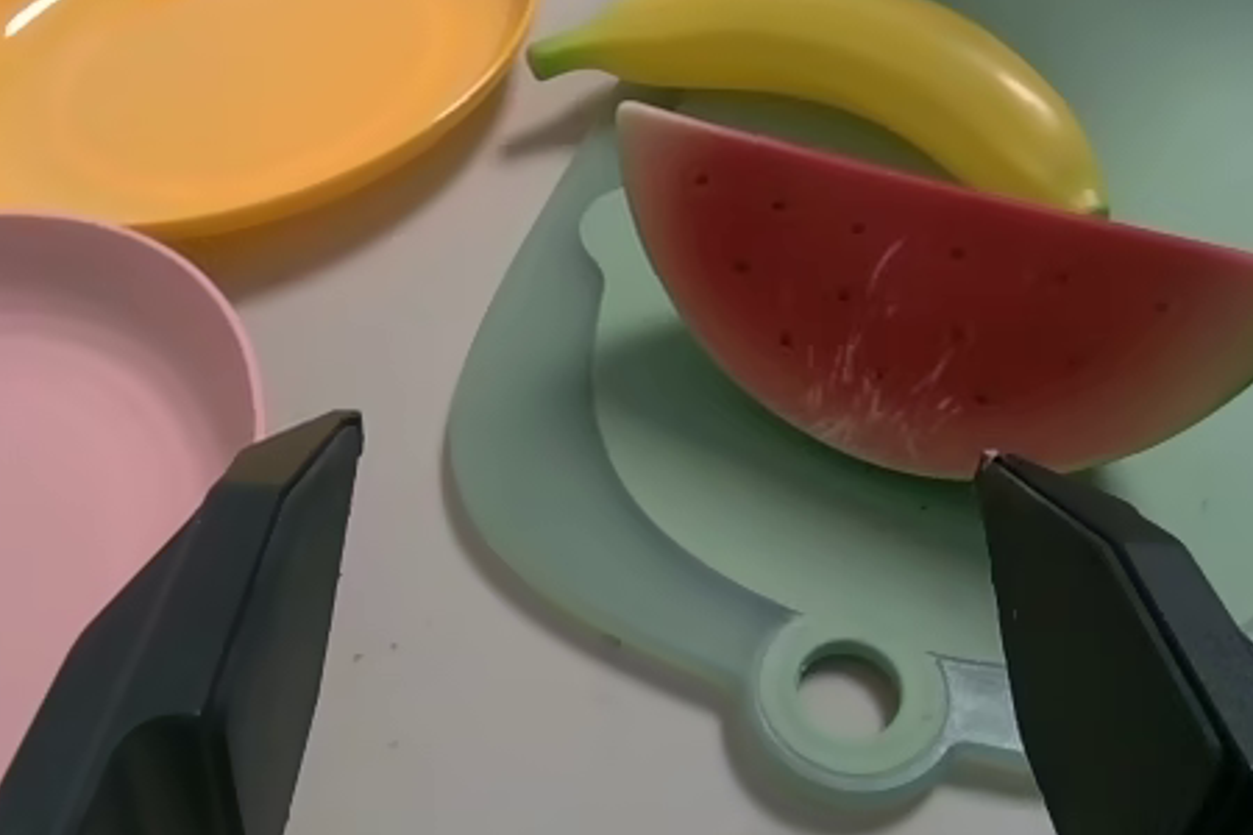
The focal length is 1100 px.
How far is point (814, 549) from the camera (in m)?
0.224
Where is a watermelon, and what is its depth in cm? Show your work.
Location: (928, 324)
Edge pixels: (649, 258), (1228, 398)
Size in pixels = √((1228 - 649)² + (398 - 258)²) = 596 px
True size ≈ 11.2 cm
Depth = focal length · true size / size in pixels = 1100 · 11.2 / 596 = 20.7 cm
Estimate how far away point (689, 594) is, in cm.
22.3
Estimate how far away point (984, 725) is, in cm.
19.7
